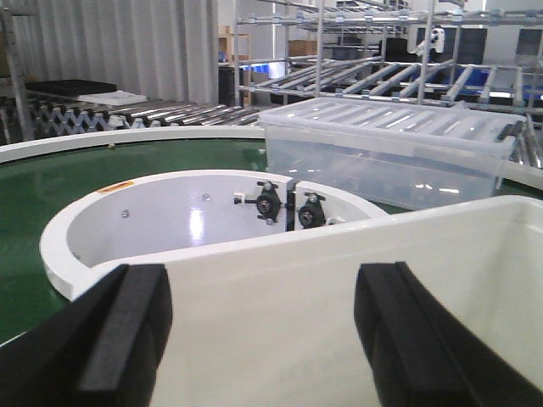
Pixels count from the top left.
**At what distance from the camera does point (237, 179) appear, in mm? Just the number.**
1033

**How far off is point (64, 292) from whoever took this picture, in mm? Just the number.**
598

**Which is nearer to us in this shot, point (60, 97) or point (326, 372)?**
point (326, 372)

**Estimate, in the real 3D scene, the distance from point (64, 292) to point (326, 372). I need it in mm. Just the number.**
414

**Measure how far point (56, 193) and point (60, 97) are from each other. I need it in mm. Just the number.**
1802

